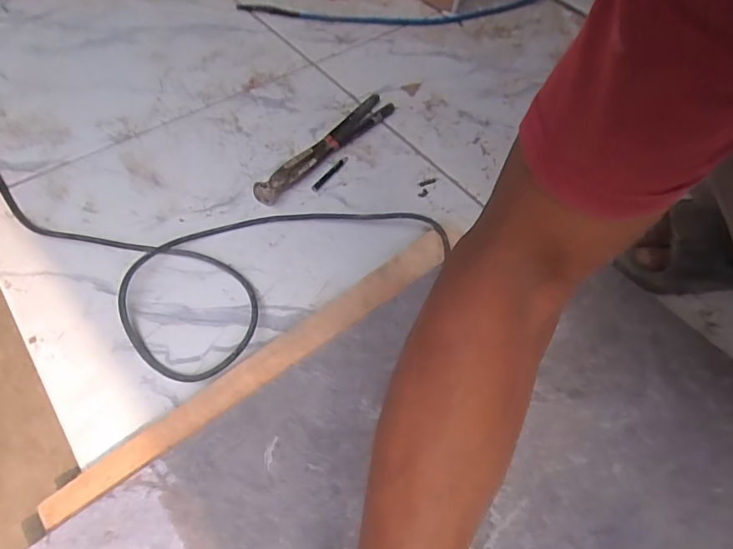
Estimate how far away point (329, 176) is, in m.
0.59
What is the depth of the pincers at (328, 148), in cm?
62.2
